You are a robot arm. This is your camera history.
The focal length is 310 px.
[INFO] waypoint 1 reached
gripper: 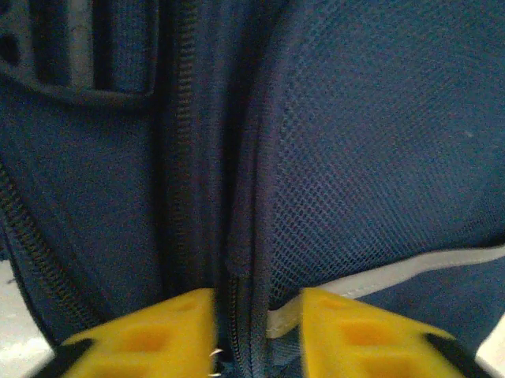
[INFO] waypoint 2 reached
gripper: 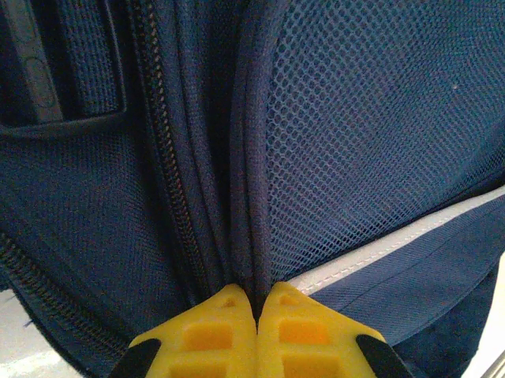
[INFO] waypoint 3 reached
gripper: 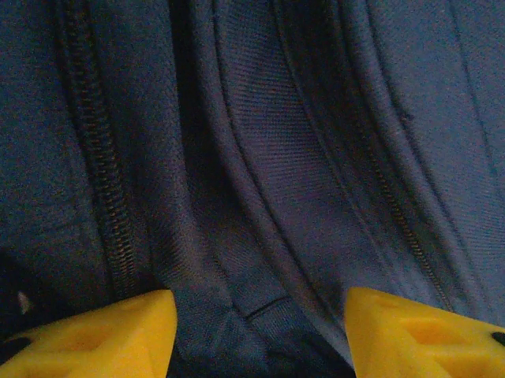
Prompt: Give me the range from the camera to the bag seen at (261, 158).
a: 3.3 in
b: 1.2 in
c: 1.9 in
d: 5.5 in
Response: a

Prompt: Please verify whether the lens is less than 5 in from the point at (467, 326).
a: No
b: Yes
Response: b

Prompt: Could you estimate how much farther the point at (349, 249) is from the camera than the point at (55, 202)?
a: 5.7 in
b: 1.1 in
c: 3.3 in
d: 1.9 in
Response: b

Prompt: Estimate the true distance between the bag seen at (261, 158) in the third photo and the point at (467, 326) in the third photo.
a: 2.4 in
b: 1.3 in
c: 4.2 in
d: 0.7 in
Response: a

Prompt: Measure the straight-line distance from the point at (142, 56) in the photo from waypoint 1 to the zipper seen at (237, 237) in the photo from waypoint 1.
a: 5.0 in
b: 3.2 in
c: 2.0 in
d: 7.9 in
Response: c

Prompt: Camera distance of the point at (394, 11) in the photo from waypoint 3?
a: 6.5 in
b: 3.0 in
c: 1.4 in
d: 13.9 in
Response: b

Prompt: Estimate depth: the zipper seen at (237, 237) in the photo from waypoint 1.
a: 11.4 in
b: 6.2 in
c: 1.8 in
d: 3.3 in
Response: d

